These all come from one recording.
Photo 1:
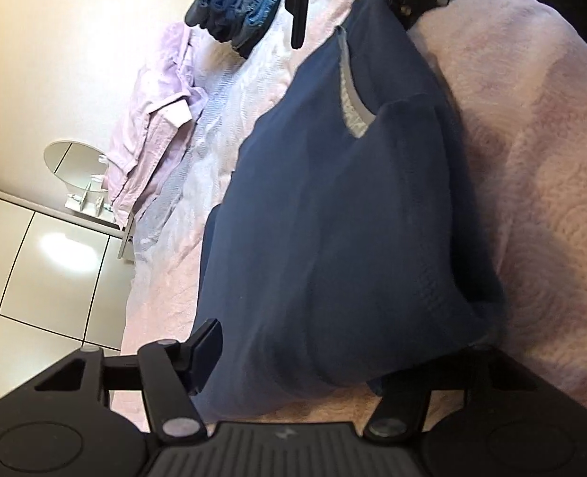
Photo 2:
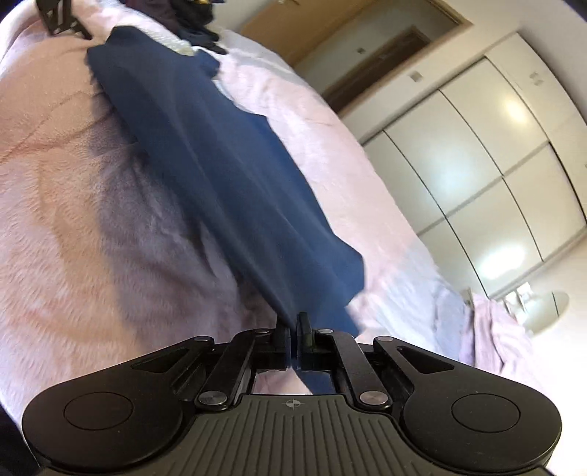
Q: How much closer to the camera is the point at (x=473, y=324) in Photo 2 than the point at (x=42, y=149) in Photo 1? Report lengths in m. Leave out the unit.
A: 0.681
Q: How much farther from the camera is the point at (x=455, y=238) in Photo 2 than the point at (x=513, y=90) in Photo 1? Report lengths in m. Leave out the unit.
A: 1.646
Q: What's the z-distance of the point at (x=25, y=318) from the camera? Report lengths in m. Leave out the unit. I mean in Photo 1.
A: 1.488
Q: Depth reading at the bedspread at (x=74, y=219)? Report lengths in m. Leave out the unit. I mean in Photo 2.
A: 0.145
